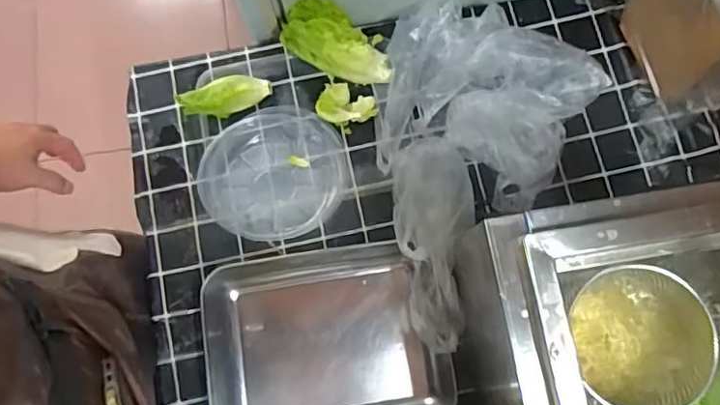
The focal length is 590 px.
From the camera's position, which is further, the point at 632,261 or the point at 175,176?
the point at 175,176

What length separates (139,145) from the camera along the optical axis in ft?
2.339

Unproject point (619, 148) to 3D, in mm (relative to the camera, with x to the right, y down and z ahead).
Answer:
(308, -65, 699)

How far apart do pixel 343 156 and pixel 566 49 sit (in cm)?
28.1

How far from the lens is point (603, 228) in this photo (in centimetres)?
42.9

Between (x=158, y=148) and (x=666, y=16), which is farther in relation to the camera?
(x=158, y=148)

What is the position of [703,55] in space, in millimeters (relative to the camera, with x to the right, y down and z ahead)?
(345, -148, 587)

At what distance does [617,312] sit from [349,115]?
35.1 cm

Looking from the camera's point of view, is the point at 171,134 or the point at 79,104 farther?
the point at 79,104

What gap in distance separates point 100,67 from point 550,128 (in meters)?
1.410

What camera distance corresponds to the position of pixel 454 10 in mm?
690

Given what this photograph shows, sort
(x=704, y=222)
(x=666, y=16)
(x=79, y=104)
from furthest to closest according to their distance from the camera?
(x=79, y=104), (x=666, y=16), (x=704, y=222)

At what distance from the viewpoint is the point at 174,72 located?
0.726m

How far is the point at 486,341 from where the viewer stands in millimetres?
634

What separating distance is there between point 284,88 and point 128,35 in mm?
1098

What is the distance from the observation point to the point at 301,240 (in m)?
0.675

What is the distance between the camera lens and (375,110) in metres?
0.692

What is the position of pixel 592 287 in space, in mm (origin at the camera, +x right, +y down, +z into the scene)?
(204, 74, 518)

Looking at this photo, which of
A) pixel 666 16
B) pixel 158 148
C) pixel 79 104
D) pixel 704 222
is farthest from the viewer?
pixel 79 104

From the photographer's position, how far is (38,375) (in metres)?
0.354

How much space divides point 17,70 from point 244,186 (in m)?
1.325

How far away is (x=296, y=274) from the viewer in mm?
663

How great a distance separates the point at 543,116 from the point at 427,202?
160 millimetres
